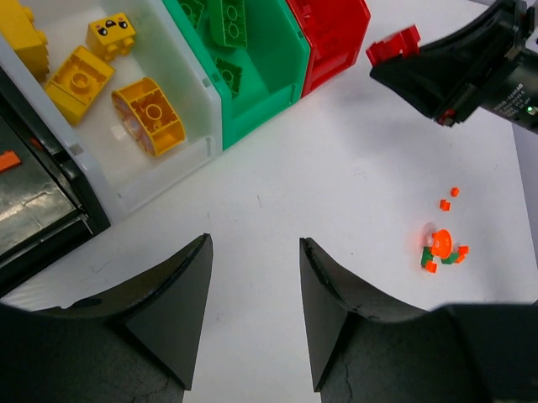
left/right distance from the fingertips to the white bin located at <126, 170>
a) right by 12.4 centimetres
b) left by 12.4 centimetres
b) left by 12.4 centimetres
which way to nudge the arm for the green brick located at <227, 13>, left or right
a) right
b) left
b) left
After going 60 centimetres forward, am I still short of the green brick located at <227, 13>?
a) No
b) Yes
a) No
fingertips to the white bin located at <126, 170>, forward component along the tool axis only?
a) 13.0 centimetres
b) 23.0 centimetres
a) 13.0 centimetres
